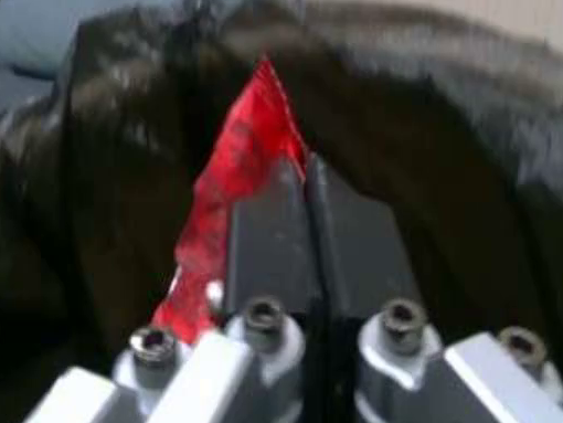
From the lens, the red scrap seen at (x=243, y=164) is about thirteen centimetres away.
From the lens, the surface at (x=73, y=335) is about seventeen centimetres away.
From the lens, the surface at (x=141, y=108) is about fifteen centimetres away.
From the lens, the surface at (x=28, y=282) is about sixteen centimetres away.
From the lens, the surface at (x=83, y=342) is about seventeen centimetres away.
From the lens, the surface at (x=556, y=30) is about eighty centimetres away.
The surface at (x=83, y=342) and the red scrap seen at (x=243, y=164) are eight centimetres apart.
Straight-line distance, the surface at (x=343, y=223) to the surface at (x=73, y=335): ten centimetres.
